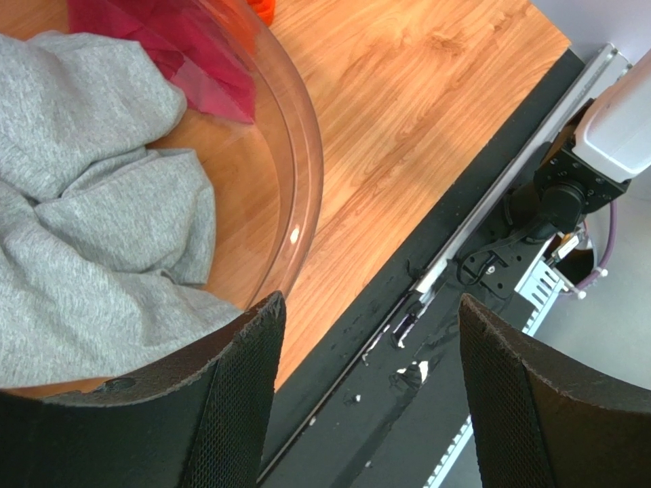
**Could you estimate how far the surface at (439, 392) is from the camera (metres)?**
0.406 meters.

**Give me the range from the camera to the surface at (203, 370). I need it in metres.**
0.085 meters.

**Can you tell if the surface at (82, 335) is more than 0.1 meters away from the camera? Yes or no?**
Yes.

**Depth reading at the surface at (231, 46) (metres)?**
0.391 meters.

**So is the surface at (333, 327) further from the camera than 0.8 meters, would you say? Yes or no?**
No.

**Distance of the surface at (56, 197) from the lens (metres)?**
0.302 meters.

